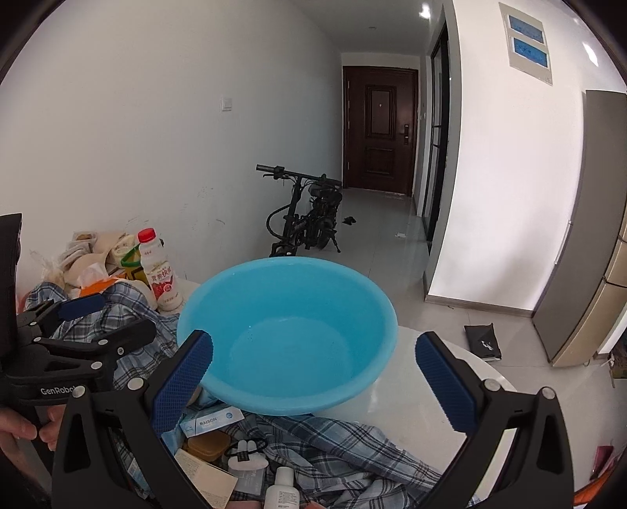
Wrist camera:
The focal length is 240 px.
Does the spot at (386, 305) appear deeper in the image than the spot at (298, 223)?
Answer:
No.
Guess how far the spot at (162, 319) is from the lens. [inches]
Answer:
Approx. 16.2 inches.
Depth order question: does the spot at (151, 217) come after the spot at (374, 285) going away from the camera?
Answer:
Yes.
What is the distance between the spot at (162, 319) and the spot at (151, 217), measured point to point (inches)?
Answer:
Approx. 25.6 inches.
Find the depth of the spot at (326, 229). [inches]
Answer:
Approx. 77.0 inches.
